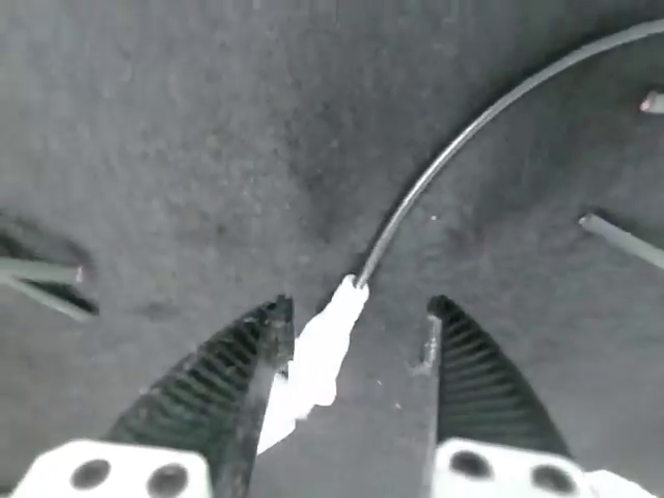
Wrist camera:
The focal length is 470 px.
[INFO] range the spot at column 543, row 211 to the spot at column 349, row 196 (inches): 2
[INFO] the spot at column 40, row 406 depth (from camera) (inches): 7
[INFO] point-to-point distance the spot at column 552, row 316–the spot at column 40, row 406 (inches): 7
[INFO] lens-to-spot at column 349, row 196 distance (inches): 5
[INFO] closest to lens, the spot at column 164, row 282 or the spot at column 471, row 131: spot at column 471, row 131
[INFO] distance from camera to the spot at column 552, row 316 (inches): 7
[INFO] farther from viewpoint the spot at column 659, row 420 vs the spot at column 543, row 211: spot at column 659, row 420
